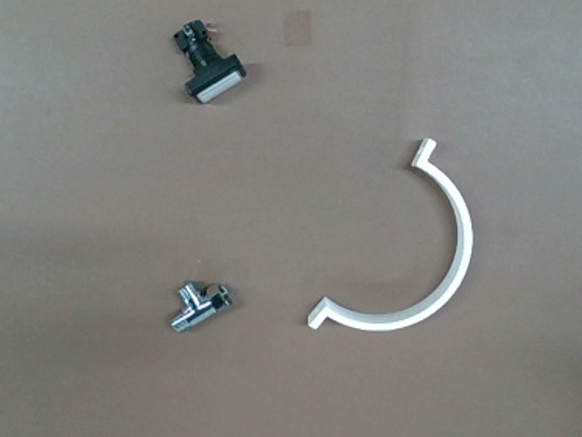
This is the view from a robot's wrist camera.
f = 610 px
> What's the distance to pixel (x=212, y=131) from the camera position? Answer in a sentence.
Seen from the camera, pixel (x=212, y=131) lies at a depth of 54.1 cm.
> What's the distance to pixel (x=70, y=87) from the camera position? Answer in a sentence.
Seen from the camera, pixel (x=70, y=87) lies at a depth of 53.7 cm.
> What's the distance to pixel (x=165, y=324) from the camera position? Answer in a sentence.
Seen from the camera, pixel (x=165, y=324) lies at a depth of 56.2 cm.
